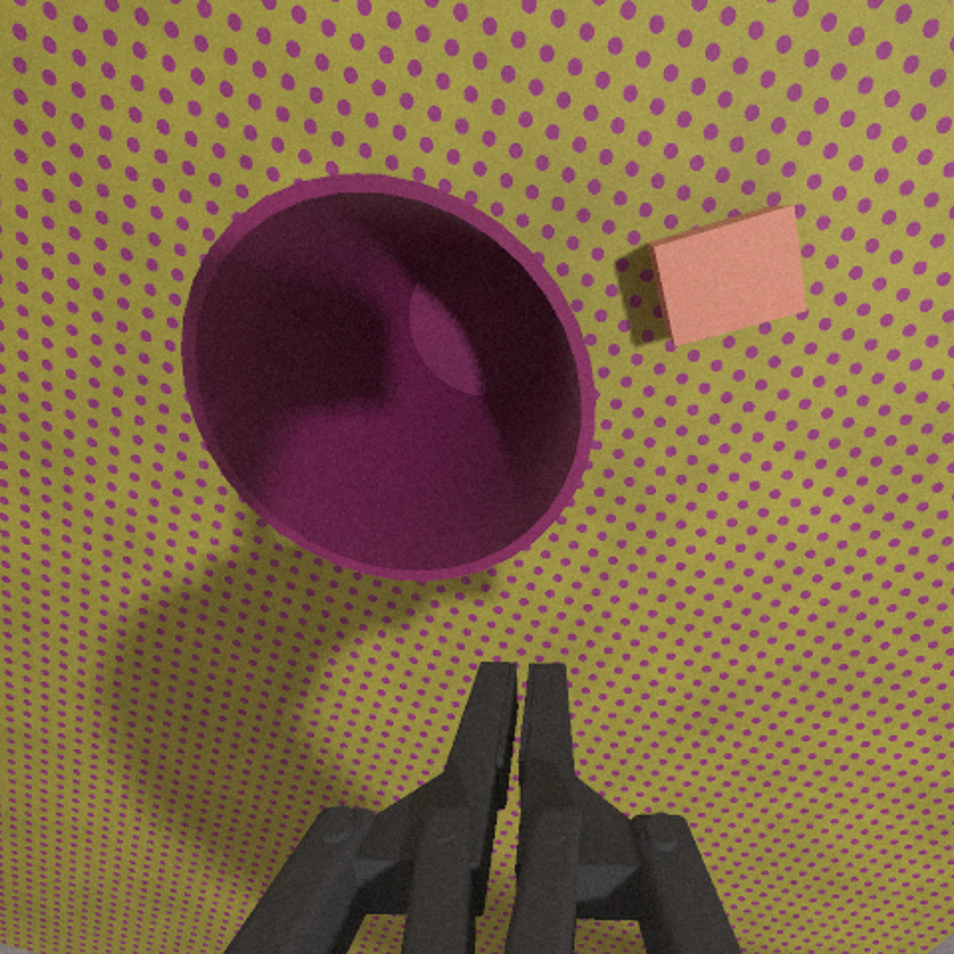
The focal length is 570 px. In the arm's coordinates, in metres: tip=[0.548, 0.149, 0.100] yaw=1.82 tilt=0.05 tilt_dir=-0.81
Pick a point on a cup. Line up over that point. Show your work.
Cup: at (388, 376)
Spot straight below the gripper: (564, 443)
Offset right in the image ≈ -0.059 m
Offset up in the image ≈ 0.036 m
Image right, in the arm's axes = (cos(yaw), sin(yaw)) = (cos(1.82), sin(1.82)) = (-0.247, 0.969)
Image up, in the arm's axes = (-sin(yaw), cos(yaw)) = (-0.969, -0.247)
Move = offset right × image right + offset up × image up = -0.059 × (-0.247, 0.969) + 0.036 × (-0.969, -0.247) = (-0.020, -0.066) m
New position = tip + move = (0.548, 0.149) + (-0.020, -0.066) = (0.528, 0.083) m
Length of the move = √((-0.020)² + (-0.066)²) = 0.069 m
Lined up before the move (within 0.02 m)? 0.069 ≥ 0.02, so no
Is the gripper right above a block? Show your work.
Block: at (728, 275)
Spot straight below the gripper: (564, 443)
Offset right in the image ≈ 0.053 m
Offset up in the image ≈ 0.070 m
Image right, in the arm's axes = (cos(yaw), sin(yaw)) = (cos(1.82), sin(1.82)) = (-0.247, 0.969)
Image up, in the arm's axes = (-sin(yaw), cos(yaw)) = (-0.969, -0.247)
Move = offset right × image right + offset up × image up = 0.053 × (-0.247, 0.969) + 0.070 × (-0.969, -0.247) = (-0.081, 0.034) m
New position = tip + move = (0.548, 0.149) + (-0.081, 0.034) = (0.467, 0.183) m
Length of the move = √((-0.081)² + 0.034²) = 0.088 m
Lined up (within 0.02 m)? 0.088 ≥ 0.02, so no
